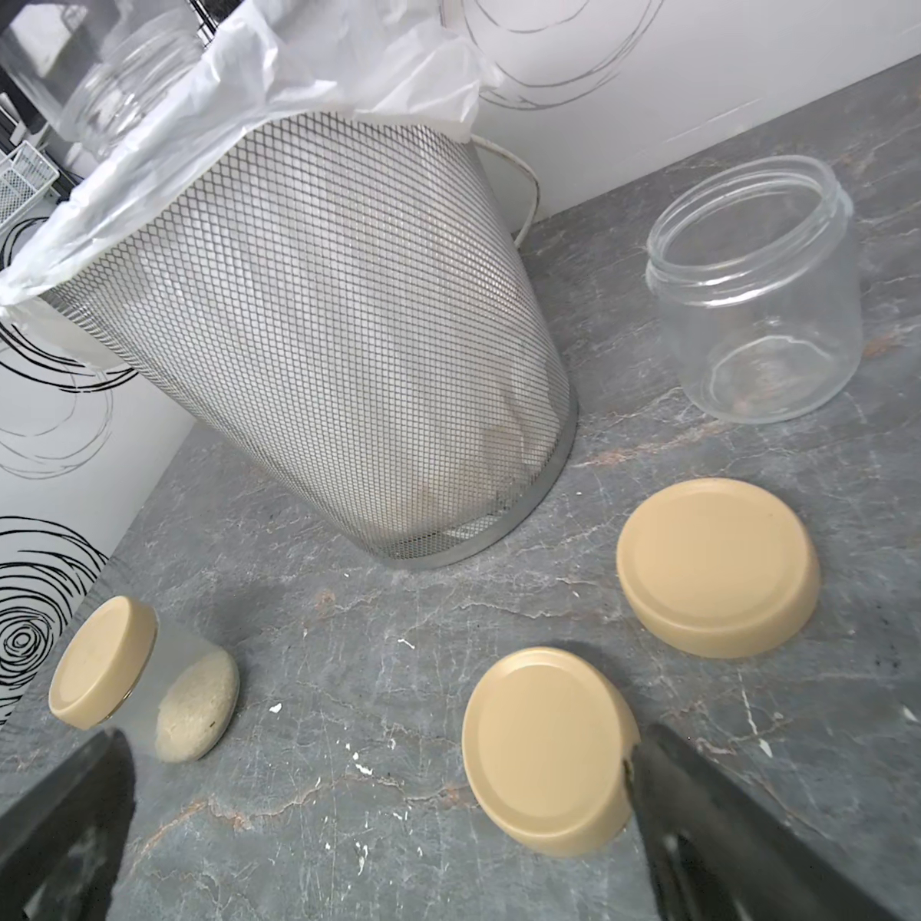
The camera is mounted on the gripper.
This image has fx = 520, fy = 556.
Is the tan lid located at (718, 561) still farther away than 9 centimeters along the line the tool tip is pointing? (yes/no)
Yes.
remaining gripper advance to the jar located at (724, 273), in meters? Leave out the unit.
0.181
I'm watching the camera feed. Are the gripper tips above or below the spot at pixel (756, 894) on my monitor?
Above.
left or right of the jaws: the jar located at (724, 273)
right
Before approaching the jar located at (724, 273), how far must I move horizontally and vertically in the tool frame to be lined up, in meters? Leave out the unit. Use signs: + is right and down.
0.151, -0.054
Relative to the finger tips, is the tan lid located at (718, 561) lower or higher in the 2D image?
Higher.
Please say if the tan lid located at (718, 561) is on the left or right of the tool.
right
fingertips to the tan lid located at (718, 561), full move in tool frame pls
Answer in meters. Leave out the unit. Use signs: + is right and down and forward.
0.157, 0.061, 0.136
